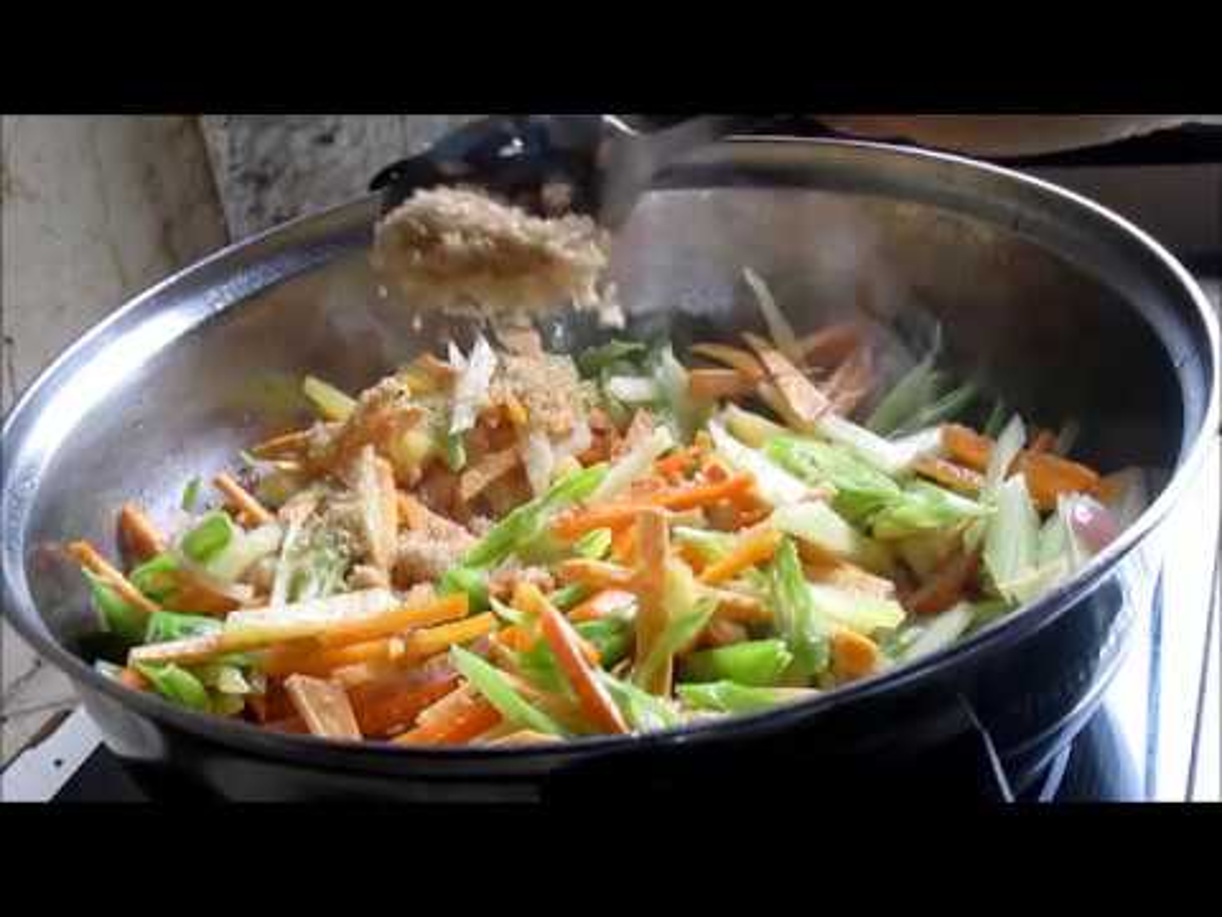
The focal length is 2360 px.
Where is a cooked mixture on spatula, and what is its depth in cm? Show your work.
Location: (490, 255)
Edge pixels: (375, 243), (604, 268)
Apparent size = √((604 − 375)² + (268 − 243)²) = 230 px
Real size ≈ 5.5 cm
Distance from the camera = focal length × real size ÷ apparent size = 2360 × 5.5 ÷ 230 = 56.4 cm
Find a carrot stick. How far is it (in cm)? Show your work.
Location: (378, 648)
Edge pixels: (266, 668), (495, 625)
Apparent size = √((495 − 266)² + (668 − 625)²) = 233 px
Real size ≈ 5.7 cm
Distance from the camera = focal length × real size ÷ apparent size = 2360 × 5.7 ÷ 233 = 57.7 cm
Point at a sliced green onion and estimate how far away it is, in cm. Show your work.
Location: (739, 696)
Edge pixels: (681, 696), (815, 694)
Apparent size = √((815 − 681)² + (696 − 694)²) = 134 px
Real size ≈ 3.1 cm
Distance from the camera = focal length × real size ÷ apparent size = 2360 × 3.1 ÷ 134 = 54.6 cm
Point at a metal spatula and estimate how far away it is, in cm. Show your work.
Location: (556, 161)
Edge pixels: (372, 182), (759, 120)
Apparent size = √((759 − 372)² + (182 − 120)²) = 392 px
Real size ≈ 8.9 cm
Distance from the camera = focal length × real size ÷ apparent size = 2360 × 8.9 ÷ 392 = 53.6 cm
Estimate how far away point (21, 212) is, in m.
0.811
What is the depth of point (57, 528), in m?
0.608
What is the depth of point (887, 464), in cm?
64.4
